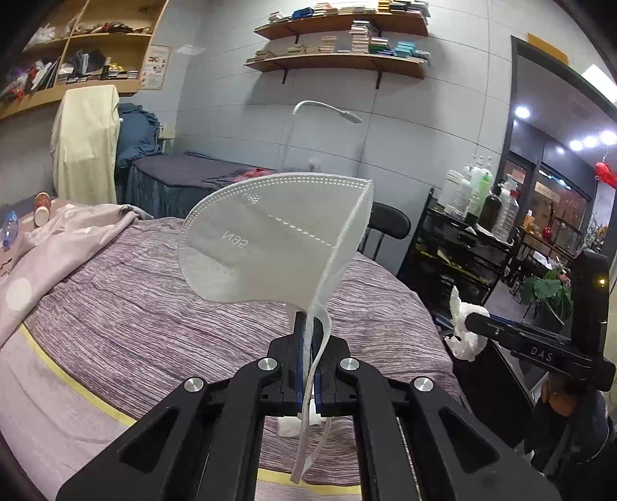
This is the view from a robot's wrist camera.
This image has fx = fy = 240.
**Can you tell how far point <340, 67> is from the camera? Report lengths in centimetres.**
107.4

**Of the two, point <357, 119> and point <415, 264>, which one is farther back?**
point <357, 119>

**Distance, the white face mask near <278, 239> to point <166, 293>? Report lengths in centimetres. If something is missing from the image, reply "N/A".**
29.1

**Is there a bed in view? (yes/no)**
yes

